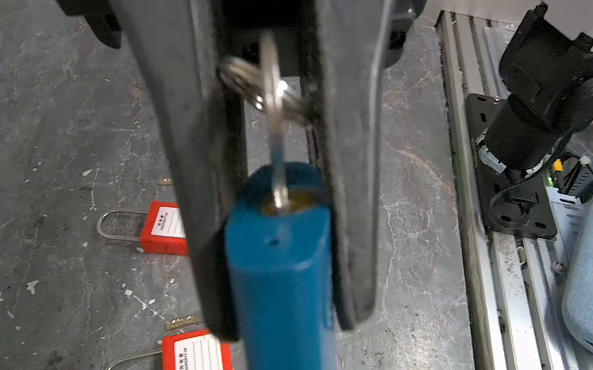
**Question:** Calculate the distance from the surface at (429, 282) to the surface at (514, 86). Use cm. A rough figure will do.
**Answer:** 18 cm

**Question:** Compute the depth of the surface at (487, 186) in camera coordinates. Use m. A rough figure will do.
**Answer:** 0.39 m

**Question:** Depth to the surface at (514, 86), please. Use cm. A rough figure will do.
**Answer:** 35 cm

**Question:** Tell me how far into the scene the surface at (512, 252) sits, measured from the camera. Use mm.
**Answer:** 350 mm

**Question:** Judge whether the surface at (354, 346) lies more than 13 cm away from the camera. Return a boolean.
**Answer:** True

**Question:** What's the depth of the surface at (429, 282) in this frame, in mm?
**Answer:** 322 mm

